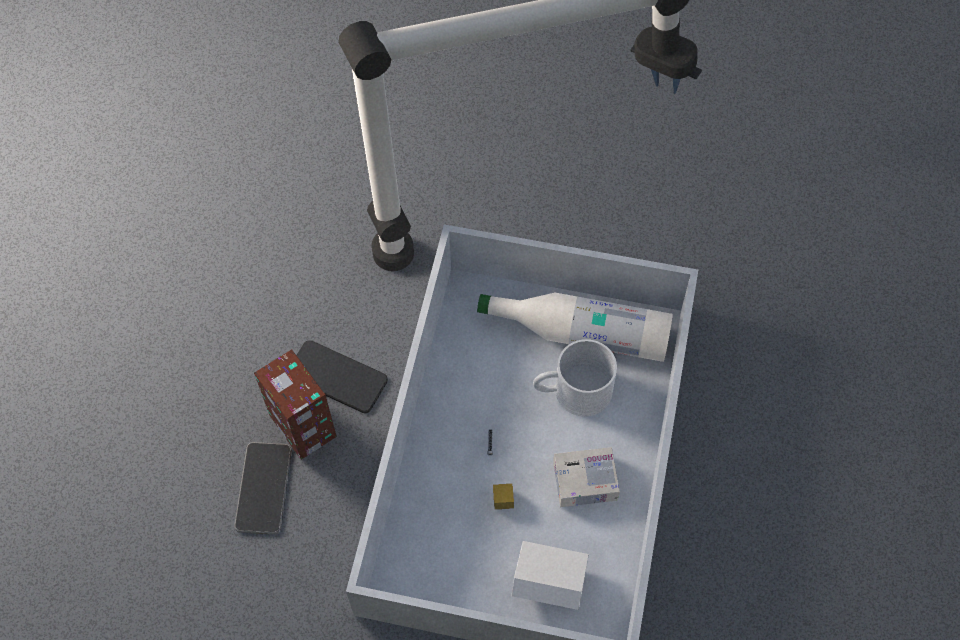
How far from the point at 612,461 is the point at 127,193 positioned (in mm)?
943

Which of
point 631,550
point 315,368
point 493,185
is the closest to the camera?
point 631,550

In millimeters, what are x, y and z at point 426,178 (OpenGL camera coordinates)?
(-91, 240, -2300)

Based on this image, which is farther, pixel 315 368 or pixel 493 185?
pixel 493 185

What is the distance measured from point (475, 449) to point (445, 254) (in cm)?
30.8

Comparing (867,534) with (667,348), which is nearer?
(867,534)

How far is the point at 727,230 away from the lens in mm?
2245

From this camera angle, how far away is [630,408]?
209.3 centimetres

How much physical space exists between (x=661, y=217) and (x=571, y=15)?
49.4cm

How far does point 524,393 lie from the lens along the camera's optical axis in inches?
82.97

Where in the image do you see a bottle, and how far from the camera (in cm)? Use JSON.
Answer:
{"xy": [587, 322], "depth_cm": 208.3}

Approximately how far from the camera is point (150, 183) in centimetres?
230.1

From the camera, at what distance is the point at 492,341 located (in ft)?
7.055

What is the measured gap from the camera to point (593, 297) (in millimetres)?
2186

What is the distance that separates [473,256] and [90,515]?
708mm

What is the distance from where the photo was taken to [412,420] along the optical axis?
6.850 feet

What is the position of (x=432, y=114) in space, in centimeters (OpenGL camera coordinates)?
(-8.3, 35.9, -236.2)

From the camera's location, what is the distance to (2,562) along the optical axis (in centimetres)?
199.2
